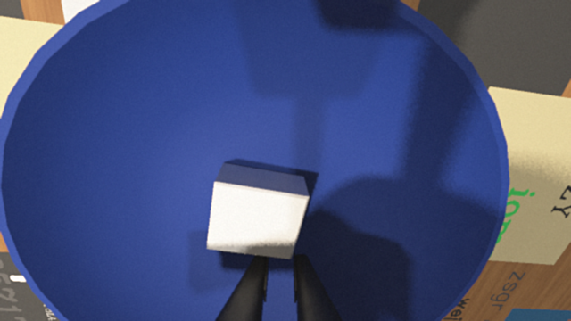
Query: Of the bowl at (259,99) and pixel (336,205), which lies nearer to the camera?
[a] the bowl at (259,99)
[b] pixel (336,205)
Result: a
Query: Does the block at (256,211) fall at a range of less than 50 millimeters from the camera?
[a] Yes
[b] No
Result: b
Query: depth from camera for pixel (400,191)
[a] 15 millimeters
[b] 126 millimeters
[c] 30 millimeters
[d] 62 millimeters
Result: b
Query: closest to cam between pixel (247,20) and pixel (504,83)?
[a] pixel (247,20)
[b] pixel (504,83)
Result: a
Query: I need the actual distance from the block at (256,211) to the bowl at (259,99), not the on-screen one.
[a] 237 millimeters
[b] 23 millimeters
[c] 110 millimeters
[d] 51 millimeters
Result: d
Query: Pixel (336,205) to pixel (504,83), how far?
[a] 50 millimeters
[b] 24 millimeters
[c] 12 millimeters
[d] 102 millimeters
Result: d
